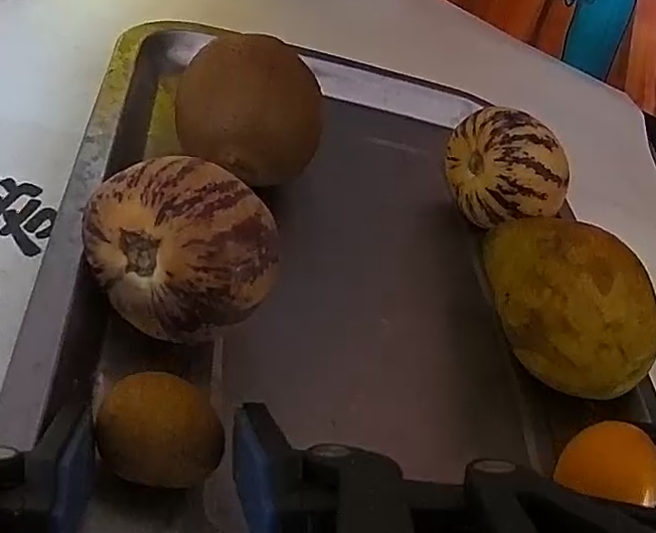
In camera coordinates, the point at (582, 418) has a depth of 25 centimetres.
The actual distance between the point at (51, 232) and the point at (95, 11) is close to 20 centimetres.
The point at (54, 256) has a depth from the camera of 20 centimetres.
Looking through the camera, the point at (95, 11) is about 36 centimetres away.
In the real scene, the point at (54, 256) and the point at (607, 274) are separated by 17 centimetres, point to point.
